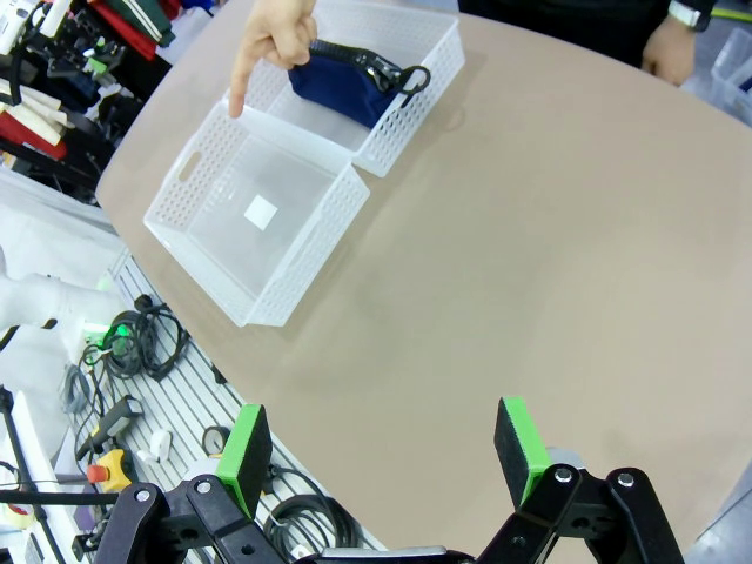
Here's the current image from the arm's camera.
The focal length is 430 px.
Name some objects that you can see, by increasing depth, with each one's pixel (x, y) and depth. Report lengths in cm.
dark blue pouch: [360, 85], 45.7 cm
white plastic basket: [404, 37], 50.4 cm
white plastic basket: [255, 203], 56.9 cm

